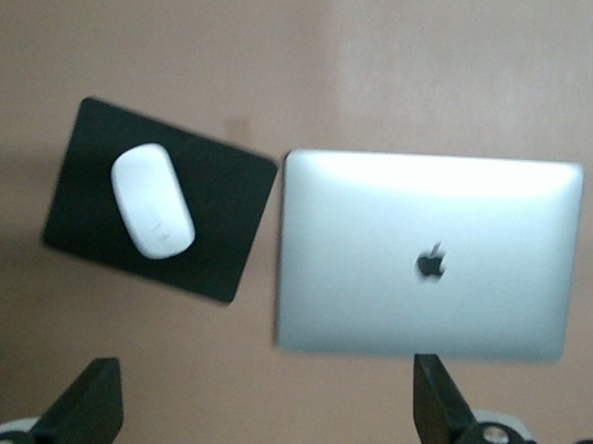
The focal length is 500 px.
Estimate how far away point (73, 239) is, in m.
0.505
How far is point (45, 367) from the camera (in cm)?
51.9
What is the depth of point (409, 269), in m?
0.509
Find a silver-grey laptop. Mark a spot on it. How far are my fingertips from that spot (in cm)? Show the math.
Where the fingertips would meet: at (270, 366), depth: about 16.4 cm
Silver-grey laptop: at (415, 253), depth: about 50.8 cm
Forward = object depth - fingertip depth = 50.8 - 16.4 = 34.4 cm
Right of the fingertips: about 12.7 cm
Down from the fingertips: about 1.4 cm
Total distance = sqrt(forward^2 + right^2 + down^2) = sqrt(34.4^2 + 12.7^2 + 1.4^2) = 36.7 cm
